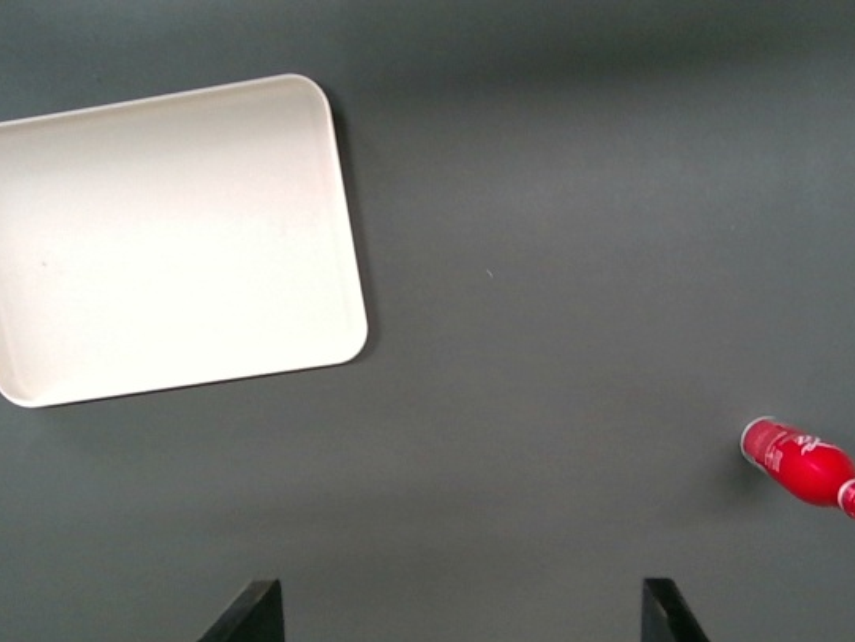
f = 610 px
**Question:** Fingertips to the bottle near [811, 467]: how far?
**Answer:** 403 mm.

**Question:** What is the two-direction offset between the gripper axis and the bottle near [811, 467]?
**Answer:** 253 mm right, then 53 mm down.

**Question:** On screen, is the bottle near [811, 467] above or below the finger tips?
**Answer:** Above.

